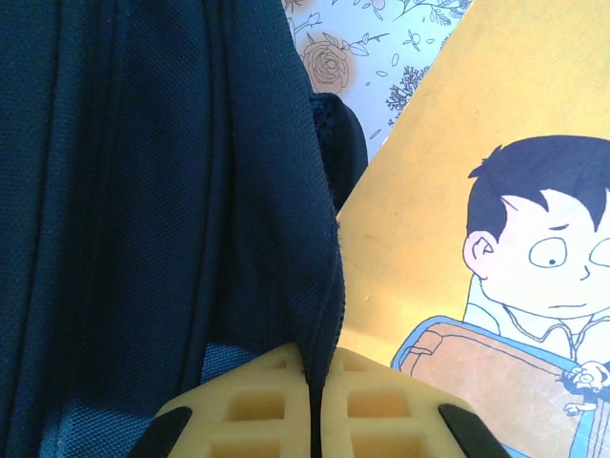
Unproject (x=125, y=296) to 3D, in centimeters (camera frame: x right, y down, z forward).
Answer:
(-4.1, 1.5, 8.2)

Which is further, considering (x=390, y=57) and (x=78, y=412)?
(x=390, y=57)

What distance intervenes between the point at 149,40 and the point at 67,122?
0.03 meters

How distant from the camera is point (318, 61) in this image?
181 mm

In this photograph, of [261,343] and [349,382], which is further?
[261,343]

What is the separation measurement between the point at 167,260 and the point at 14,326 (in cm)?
3.0

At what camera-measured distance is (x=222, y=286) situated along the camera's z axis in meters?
0.10

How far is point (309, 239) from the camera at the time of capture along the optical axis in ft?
0.26

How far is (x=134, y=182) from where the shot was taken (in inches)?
3.26

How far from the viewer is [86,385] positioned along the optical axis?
80mm

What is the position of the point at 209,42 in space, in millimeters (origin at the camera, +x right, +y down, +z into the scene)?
(-24, -45, 88)

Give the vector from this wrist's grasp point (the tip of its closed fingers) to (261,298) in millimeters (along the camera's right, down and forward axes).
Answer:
(-14, -17, 1)

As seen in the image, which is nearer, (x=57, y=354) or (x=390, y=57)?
(x=57, y=354)

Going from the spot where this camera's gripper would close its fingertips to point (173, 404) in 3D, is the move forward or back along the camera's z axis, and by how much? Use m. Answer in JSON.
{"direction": "back", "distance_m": 0.029}

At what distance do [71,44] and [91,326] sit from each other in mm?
57

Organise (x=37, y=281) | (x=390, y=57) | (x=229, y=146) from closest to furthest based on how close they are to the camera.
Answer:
(x=37, y=281)
(x=229, y=146)
(x=390, y=57)

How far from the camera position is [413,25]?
0.675 ft

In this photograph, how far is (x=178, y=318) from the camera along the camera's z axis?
8.7 cm

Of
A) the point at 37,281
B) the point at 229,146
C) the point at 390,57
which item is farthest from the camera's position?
the point at 390,57

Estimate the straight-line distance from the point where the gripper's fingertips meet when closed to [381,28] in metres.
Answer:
0.18

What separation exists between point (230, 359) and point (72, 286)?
4.3 cm

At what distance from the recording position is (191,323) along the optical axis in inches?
3.49

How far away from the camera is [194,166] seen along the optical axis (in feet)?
0.28

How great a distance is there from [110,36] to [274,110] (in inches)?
1.45

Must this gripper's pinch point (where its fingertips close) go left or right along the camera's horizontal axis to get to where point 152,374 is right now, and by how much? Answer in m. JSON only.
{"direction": "left", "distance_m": 0.038}

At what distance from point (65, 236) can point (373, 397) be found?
0.222ft

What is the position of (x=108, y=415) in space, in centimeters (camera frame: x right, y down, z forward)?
(-4.5, 4.1, 8.2)
